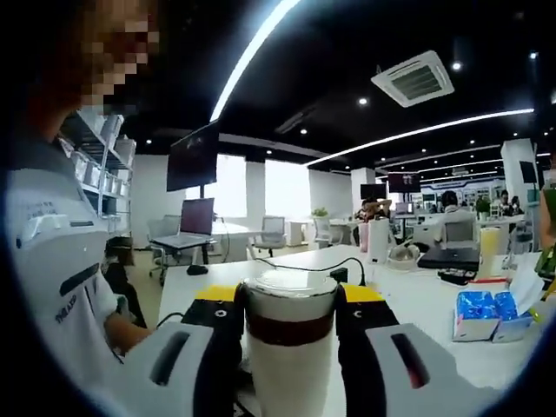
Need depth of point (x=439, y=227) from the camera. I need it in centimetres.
156.3 cm

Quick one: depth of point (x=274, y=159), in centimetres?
572.9 cm

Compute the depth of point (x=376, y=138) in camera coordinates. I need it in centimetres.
416.6 cm

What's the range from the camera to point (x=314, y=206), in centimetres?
604.4 cm

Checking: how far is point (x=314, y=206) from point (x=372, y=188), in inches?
99.7 in

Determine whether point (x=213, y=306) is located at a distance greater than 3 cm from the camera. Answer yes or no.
Yes

